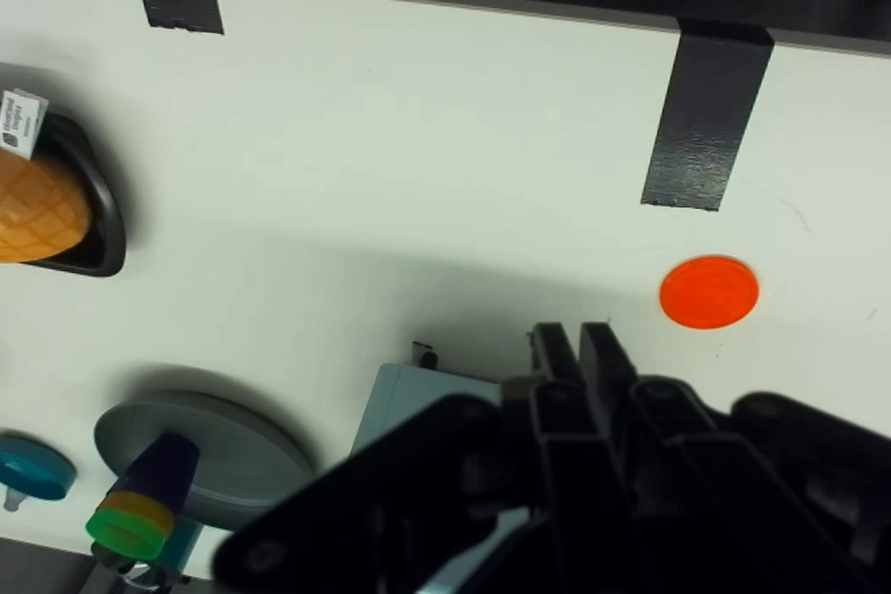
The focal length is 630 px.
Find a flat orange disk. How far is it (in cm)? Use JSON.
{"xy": [708, 293], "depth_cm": 46.2}
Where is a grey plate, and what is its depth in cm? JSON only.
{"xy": [225, 456], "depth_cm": 71.6}
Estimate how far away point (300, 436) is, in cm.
67.6
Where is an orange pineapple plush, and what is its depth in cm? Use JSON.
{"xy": [22, 205], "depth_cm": 43.1}
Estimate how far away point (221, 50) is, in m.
0.402
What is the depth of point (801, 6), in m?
1.032
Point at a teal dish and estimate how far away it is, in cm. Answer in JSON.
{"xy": [25, 470], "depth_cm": 80.3}
